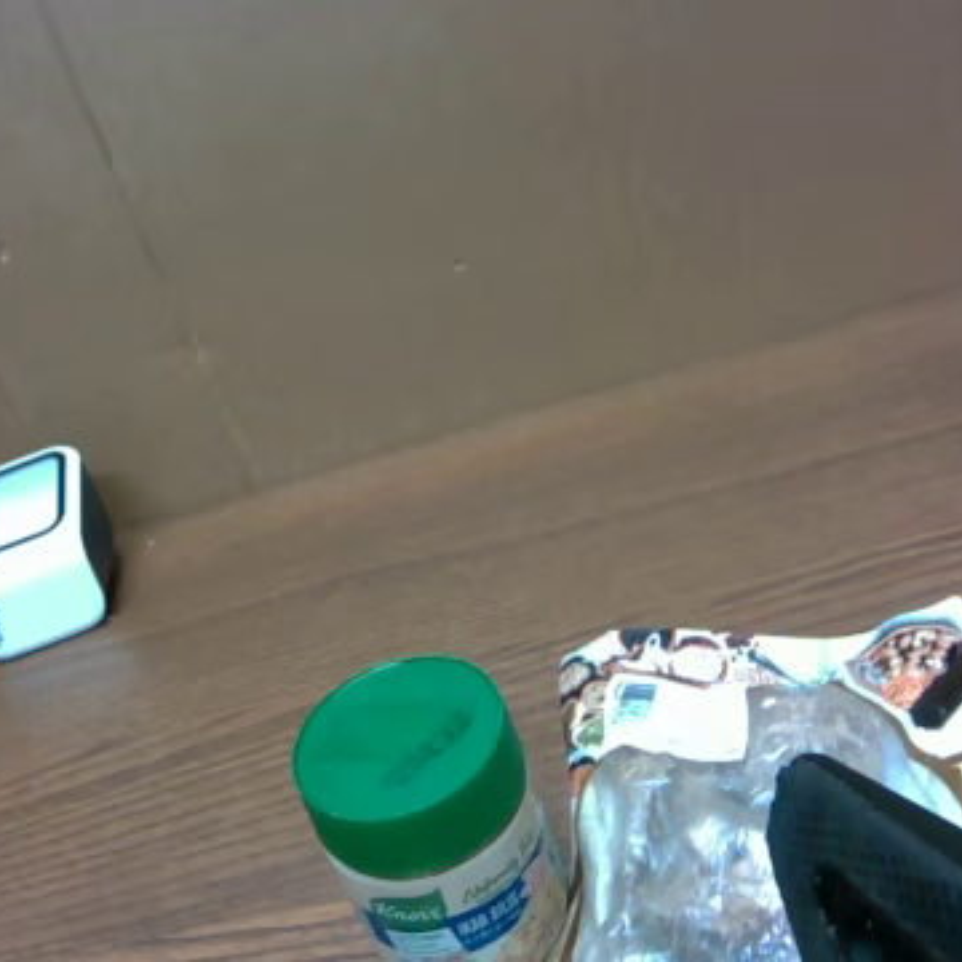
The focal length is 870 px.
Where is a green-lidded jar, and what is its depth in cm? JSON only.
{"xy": [407, 757], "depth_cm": 24.0}
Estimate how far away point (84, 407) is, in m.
0.638
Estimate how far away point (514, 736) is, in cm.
24.7
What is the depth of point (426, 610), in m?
0.446
